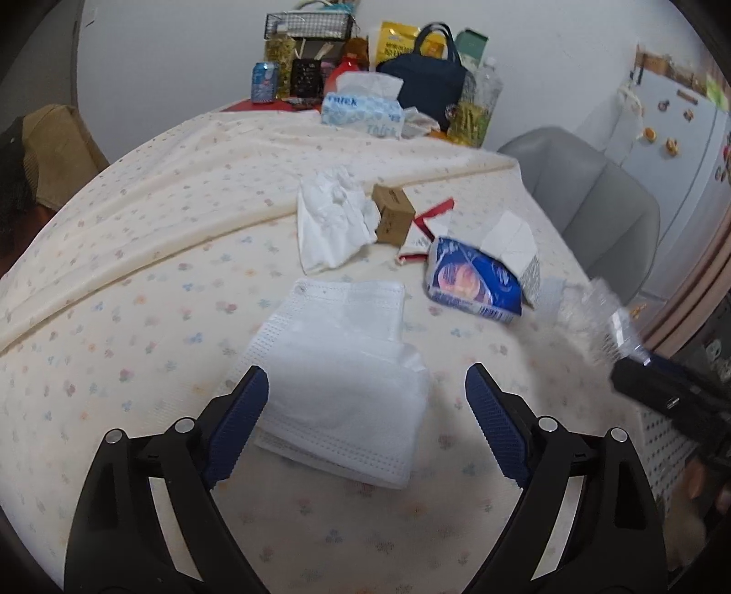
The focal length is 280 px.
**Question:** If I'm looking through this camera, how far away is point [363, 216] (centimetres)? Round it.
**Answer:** 20 centimetres from the camera.

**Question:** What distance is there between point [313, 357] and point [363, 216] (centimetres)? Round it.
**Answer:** Roughly 11 centimetres in a straight line.

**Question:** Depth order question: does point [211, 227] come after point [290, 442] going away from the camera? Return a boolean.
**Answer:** true

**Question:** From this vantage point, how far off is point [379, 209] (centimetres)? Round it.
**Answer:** The depth is 20 centimetres.

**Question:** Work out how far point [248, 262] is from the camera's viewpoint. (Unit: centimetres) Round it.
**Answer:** That's 18 centimetres.

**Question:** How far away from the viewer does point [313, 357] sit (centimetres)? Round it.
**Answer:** 14 centimetres from the camera.

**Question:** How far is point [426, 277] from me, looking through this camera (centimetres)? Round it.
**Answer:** I'd say 20 centimetres.

